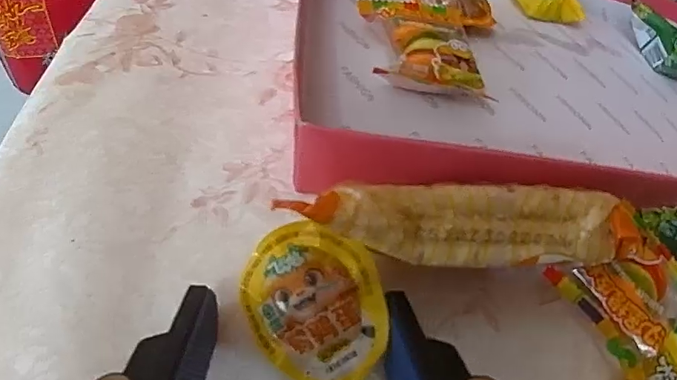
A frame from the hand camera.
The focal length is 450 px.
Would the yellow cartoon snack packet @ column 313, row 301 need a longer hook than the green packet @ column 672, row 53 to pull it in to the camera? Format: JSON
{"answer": "no"}
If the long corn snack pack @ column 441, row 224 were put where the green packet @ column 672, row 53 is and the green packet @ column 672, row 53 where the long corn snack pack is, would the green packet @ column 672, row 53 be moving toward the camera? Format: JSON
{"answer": "yes"}
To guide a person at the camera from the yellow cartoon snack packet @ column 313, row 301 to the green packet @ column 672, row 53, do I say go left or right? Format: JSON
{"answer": "right"}
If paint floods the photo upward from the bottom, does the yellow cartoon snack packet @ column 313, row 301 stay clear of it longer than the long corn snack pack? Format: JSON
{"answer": "no"}
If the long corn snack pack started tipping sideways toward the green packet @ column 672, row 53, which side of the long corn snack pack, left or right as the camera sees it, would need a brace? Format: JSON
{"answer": "right"}
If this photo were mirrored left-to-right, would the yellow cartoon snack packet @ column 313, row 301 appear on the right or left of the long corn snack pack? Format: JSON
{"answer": "right"}
